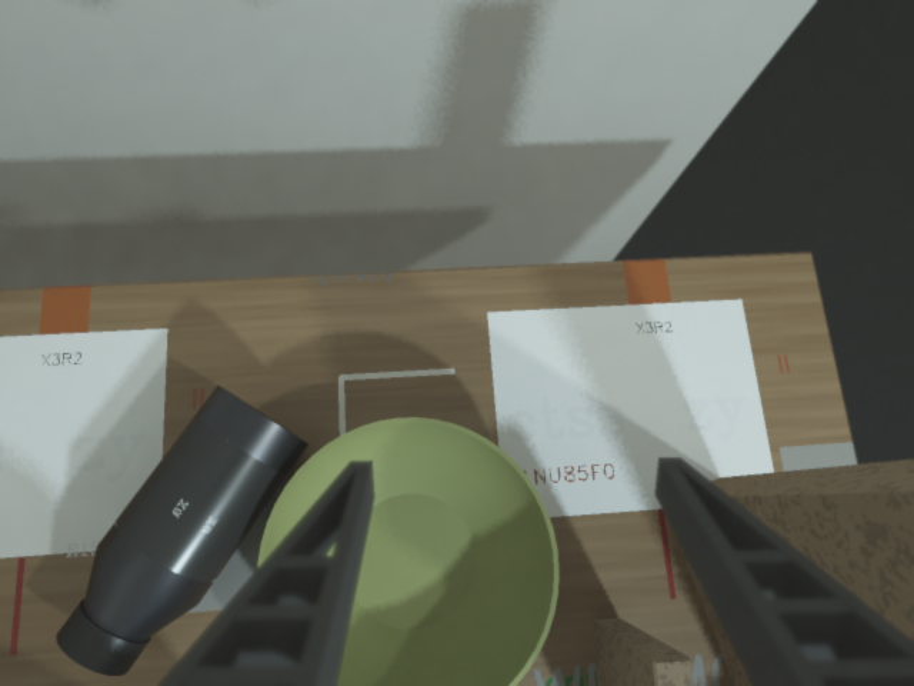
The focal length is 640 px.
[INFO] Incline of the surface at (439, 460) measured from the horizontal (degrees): 43
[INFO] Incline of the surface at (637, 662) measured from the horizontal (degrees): 90
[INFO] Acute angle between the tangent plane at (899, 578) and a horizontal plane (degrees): 90
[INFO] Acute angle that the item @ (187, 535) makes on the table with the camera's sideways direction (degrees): 58
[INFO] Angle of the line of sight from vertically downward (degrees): 15
